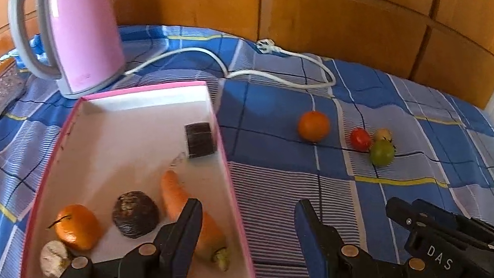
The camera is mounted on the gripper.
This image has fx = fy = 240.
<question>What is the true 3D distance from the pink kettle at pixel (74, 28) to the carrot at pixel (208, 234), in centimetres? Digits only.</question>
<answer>33.8</answer>
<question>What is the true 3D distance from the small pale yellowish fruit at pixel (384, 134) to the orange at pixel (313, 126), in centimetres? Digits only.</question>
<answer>10.5</answer>
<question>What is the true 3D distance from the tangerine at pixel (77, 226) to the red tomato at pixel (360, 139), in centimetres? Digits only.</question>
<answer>30.7</answer>
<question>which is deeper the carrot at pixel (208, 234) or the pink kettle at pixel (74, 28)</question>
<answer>pink kettle</answer>
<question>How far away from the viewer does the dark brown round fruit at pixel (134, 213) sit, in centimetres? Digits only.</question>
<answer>16.4</answer>
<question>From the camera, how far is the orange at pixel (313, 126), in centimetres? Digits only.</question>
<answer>26.4</answer>
